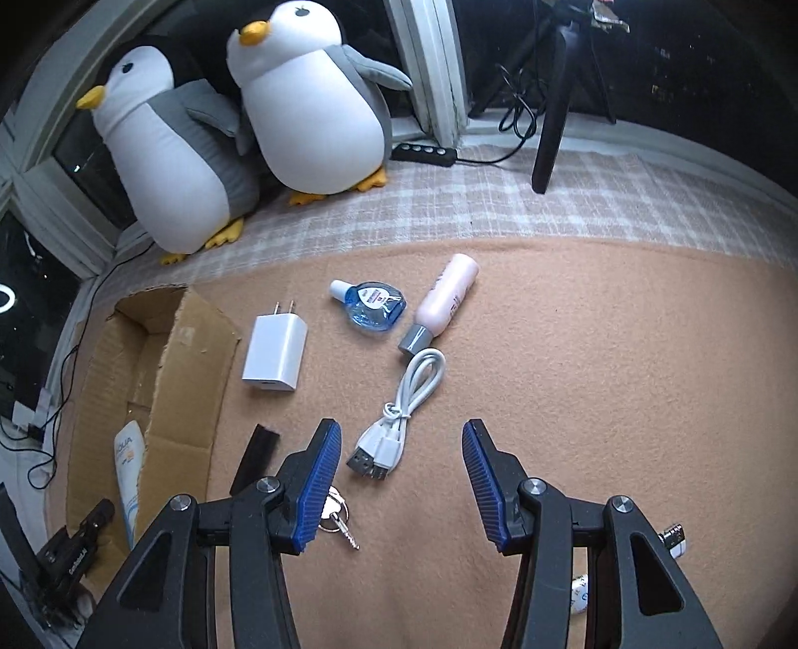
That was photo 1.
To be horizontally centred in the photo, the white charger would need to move right.
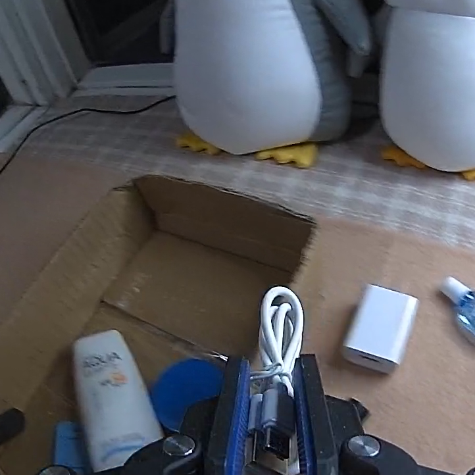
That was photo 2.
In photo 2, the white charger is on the right.
